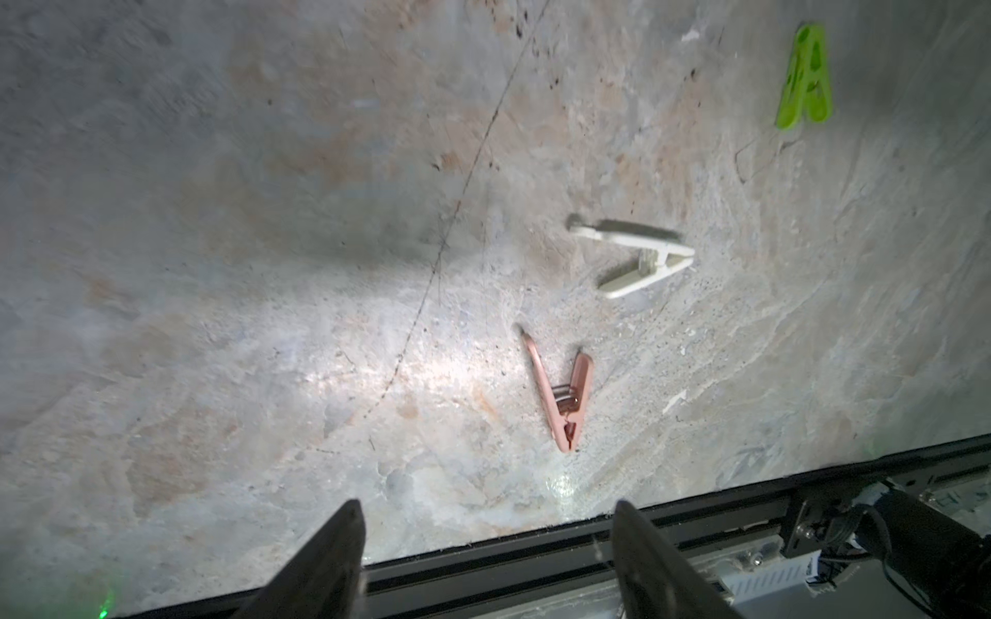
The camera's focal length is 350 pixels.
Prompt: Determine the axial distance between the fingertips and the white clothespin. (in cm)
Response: Around 13.5 cm.

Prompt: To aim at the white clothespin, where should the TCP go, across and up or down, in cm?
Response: Right 10.5 cm, then up 2.5 cm.

